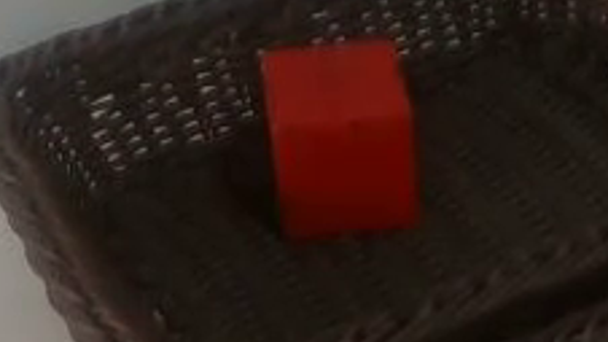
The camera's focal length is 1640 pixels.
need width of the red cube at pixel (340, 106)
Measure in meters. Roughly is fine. 0.05 meters
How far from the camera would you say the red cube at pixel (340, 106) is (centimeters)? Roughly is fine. 58 centimeters
